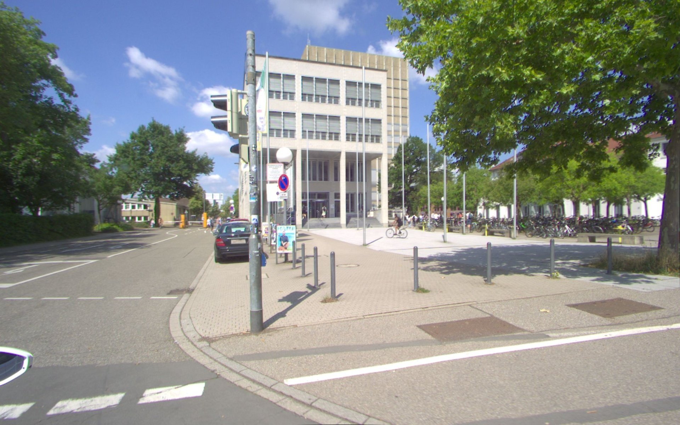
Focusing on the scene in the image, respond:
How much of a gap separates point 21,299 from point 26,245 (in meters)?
18.3

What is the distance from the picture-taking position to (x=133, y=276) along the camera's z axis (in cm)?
961

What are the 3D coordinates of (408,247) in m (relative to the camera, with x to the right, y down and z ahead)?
(3.76, 1.48, 19.15)

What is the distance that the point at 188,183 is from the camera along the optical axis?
72242 millimetres

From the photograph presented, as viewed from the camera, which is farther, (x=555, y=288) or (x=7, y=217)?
(x=7, y=217)

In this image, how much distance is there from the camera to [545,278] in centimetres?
755

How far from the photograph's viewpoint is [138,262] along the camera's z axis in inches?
495

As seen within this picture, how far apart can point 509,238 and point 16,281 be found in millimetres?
24956

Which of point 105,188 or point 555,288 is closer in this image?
point 555,288

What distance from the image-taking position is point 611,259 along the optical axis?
8039mm

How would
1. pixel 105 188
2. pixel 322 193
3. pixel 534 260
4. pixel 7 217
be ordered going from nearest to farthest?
1. pixel 534 260
2. pixel 7 217
3. pixel 105 188
4. pixel 322 193

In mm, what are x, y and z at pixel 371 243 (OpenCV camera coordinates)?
(1919, 1440, 21364)

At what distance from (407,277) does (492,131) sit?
3.77 meters

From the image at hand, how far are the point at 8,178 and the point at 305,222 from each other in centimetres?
2615

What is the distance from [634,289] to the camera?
6.39 metres

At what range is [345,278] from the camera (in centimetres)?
861

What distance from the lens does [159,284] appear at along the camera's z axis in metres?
8.56

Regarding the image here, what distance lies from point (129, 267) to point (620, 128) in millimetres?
15352

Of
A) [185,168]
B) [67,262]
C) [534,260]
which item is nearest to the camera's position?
[534,260]

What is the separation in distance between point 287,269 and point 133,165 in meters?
57.9

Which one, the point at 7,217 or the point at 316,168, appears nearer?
the point at 7,217

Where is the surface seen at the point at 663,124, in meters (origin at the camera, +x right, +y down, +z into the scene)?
(9.35, -2.63, 10.06)

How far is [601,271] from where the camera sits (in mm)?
8566
